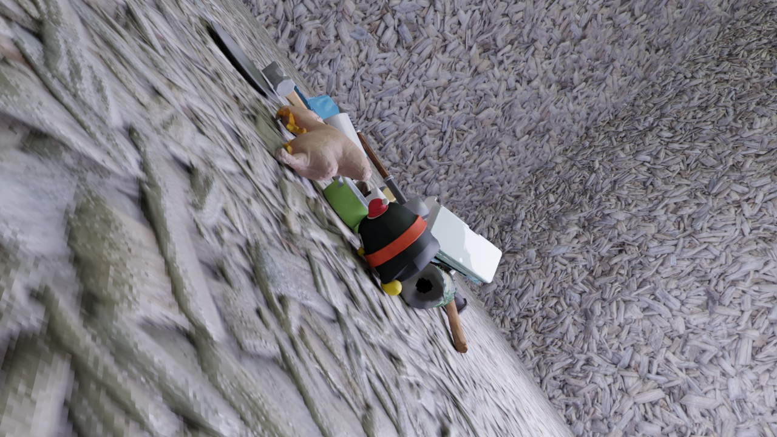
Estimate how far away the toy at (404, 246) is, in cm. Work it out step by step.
Edges: (369, 200), (430, 261)
True span across the line of sight ≈ 11.5 cm
Span in pixels = sqrt((430 - 369)^2 + (261 - 200)^2) = 86 px
Focal length ≈ 560 px
Depth = focal length * true span / span in pixels = 560 * 11.5 / 86 = 74.9 cm
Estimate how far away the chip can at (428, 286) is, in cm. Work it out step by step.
Edges: (407, 305), (450, 274)
True span across the line of sight ≈ 8.8 cm
Span in pixels = sqrt((450 - 407)^2 + (305 - 274)^2) = 53 px
Depth = focal length * true span / span in pixels = 560 * 8.8 / 53 = 93.0 cm
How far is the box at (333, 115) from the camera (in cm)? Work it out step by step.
Edges: (294, 90), (363, 149)
True span across the line of sight ≈ 23.9 cm
Span in pixels = sqrt((363 - 294)^2 + (149 - 90)^2) = 91 px
Depth = focal length * true span / span in pixels = 560 * 23.9 / 91 = 147.1 cm
